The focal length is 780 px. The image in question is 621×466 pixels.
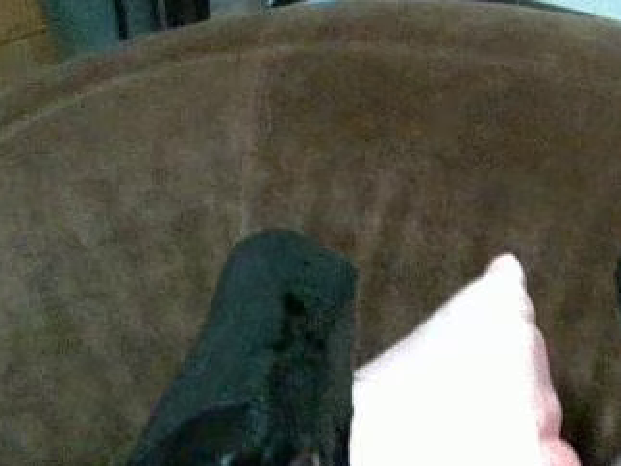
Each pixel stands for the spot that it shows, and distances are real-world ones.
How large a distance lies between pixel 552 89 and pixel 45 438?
16.86 inches

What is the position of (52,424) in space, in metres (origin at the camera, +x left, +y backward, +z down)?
(0.178, -0.595, 0.135)

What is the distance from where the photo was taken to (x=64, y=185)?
1.841ft

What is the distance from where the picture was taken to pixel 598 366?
0.439 metres

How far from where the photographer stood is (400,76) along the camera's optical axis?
20.69 inches

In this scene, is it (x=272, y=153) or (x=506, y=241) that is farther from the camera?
(x=272, y=153)

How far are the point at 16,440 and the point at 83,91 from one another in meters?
0.248

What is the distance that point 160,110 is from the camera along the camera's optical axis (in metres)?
0.569

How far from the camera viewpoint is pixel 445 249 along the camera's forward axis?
494mm

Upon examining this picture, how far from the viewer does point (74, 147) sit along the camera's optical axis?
0.564m

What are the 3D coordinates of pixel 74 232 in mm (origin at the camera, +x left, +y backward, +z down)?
(158, -563, -1)

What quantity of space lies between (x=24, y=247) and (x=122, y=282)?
6.7 cm

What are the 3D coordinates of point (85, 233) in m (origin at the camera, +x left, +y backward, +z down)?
(0.150, -0.565, 0.000)

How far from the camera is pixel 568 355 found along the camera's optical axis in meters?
0.449

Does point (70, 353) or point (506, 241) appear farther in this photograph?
point (70, 353)

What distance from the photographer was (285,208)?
0.550 metres

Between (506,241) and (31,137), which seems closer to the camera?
(506,241)

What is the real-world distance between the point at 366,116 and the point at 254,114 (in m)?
0.082

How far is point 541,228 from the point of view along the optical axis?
18.22 inches

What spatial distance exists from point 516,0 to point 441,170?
183 mm

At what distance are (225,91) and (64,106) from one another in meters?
0.111
